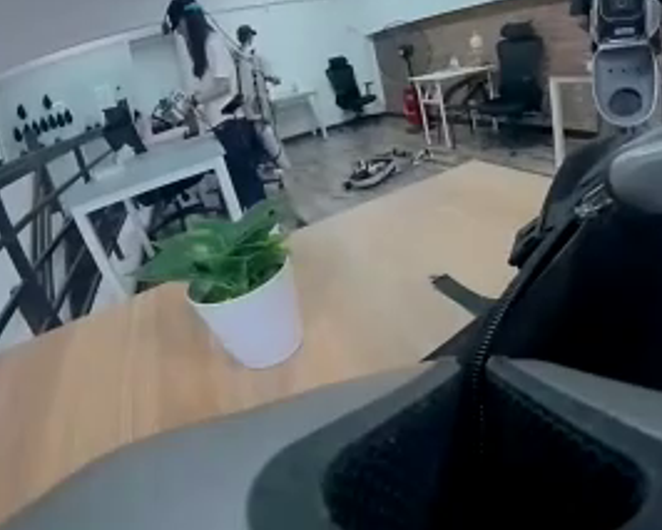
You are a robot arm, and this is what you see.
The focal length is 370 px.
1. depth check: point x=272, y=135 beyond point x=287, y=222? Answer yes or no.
no
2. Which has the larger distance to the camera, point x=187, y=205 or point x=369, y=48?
point x=369, y=48
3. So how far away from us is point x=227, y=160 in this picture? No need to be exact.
about 2.2 m
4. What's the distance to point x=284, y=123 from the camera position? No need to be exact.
about 5.5 m
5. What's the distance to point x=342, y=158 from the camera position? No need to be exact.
about 4.1 m
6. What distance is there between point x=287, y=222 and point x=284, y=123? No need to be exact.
about 3.3 m
